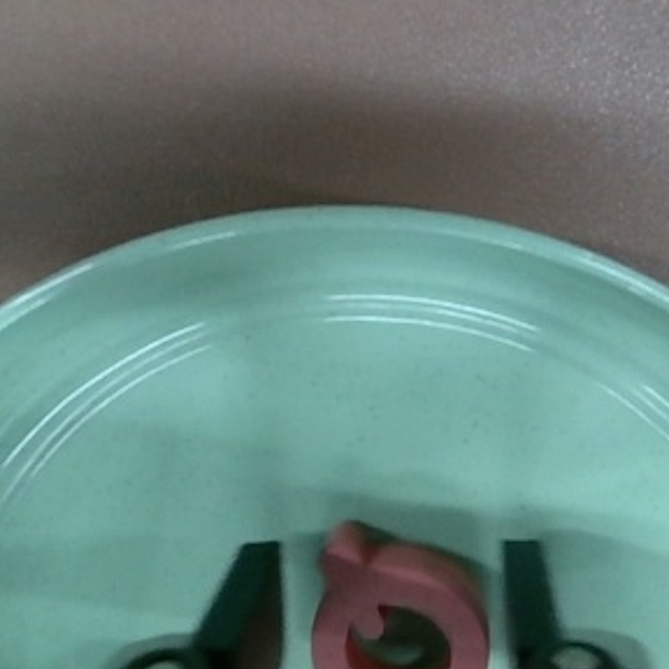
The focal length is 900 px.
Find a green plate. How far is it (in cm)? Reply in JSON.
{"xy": [400, 328], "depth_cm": 15.6}
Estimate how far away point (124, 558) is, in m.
0.164
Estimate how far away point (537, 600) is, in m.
0.135
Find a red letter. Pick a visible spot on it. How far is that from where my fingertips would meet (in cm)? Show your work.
Where the fingertips would meet: pixel (390, 588), depth ≈ 16.4 cm
Red letter: pixel (337, 649), depth ≈ 14.6 cm
Forward = object depth - fingertip depth = 14.6 - 16.4 = -1.8 cm
Right of the fingertips ≈ -0.7 cm
Down from the fingertips ≈ 0.4 cm
Total distance = √(forward² + right² + down²) = √((-1.8)² + (-0.7)² + 0.4²) = 2.0 cm
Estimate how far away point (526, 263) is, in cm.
14.1
